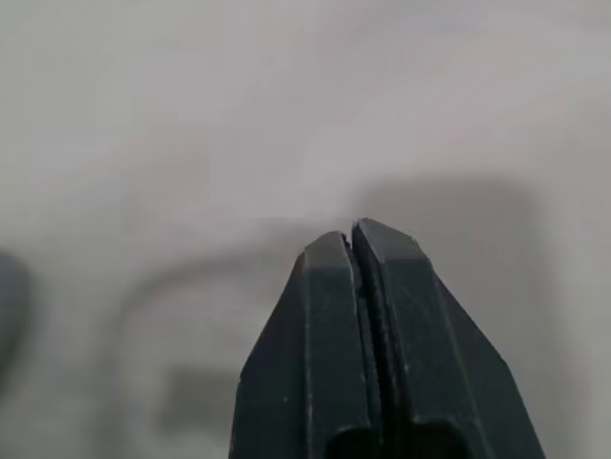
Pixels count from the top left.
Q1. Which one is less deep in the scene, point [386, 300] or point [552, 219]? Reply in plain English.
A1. Point [386, 300].

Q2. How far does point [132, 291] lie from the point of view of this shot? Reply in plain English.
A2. I'd estimate 17.3 centimeters.

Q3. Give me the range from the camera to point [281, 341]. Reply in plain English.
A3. Depth: 7.1 centimeters.

